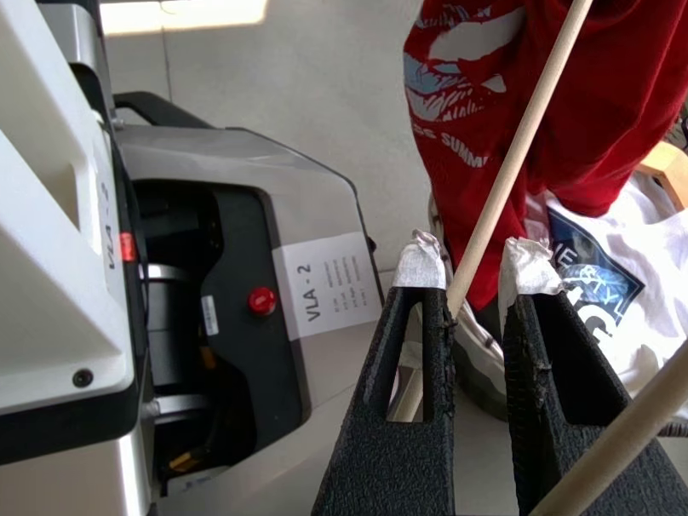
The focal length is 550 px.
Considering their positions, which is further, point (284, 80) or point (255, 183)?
point (284, 80)

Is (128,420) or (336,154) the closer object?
(128,420)

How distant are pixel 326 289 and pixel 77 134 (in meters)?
0.303

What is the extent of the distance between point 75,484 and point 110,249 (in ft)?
0.458

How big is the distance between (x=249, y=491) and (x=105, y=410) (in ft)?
0.720

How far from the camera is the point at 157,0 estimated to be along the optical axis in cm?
106.0

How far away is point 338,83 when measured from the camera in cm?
99.8

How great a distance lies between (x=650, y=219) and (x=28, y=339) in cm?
54.5

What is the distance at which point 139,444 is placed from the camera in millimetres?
349

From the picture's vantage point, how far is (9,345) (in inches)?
12.27

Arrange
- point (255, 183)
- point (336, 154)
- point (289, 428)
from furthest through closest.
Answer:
point (336, 154)
point (255, 183)
point (289, 428)

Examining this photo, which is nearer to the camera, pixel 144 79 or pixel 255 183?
pixel 255 183

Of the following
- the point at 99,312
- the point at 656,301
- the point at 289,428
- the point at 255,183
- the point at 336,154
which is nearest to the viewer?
the point at 99,312

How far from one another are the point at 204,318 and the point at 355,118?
509mm

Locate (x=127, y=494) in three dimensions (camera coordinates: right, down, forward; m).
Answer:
(-0.121, 0.134, 0.331)

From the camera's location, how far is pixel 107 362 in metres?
0.359

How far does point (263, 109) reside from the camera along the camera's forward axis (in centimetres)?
97.9

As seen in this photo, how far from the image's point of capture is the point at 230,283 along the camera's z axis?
23.91 inches

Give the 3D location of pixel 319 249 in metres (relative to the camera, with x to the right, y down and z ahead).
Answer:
(-0.023, -0.008, 0.611)

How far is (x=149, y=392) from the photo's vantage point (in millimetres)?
399

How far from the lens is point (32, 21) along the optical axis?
11.45 inches

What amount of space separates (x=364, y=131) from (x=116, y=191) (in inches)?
23.67

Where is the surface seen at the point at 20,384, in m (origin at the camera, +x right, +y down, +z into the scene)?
(-0.185, 0.074, 0.350)
